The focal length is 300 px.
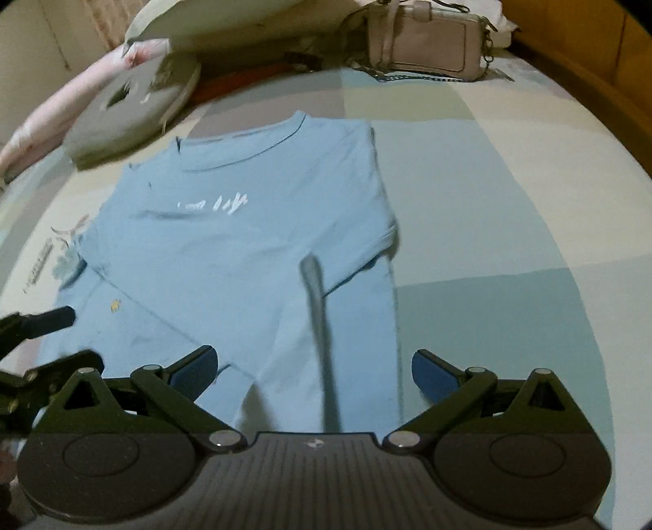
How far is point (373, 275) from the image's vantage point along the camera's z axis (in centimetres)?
20.6

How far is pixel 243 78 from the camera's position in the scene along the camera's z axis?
0.505 meters

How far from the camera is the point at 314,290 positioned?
0.679 ft

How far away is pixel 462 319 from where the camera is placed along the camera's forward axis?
0.179m

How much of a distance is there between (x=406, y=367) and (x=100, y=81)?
91.0cm

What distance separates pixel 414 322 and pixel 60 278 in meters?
0.404

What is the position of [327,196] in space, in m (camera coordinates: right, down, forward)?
(0.010, -0.072, 0.256)

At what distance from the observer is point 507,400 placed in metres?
0.074

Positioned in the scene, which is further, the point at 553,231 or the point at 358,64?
the point at 358,64

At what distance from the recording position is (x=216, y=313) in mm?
209

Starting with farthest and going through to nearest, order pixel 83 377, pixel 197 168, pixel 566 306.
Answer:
pixel 197 168
pixel 566 306
pixel 83 377

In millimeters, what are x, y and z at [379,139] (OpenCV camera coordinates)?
(70, -155, 304)

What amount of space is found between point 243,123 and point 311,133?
12.5cm

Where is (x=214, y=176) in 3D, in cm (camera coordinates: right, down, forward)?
(-11.4, -11.7, 31.5)

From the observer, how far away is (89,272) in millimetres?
272

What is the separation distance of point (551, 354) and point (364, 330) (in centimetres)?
13.0

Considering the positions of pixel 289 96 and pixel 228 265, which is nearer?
pixel 228 265

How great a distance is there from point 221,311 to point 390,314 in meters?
0.117

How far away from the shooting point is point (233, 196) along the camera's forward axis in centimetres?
28.6

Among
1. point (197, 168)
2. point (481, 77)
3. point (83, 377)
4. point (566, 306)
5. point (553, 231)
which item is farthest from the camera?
point (481, 77)

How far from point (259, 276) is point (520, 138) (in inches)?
13.58

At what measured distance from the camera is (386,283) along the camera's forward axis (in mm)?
201
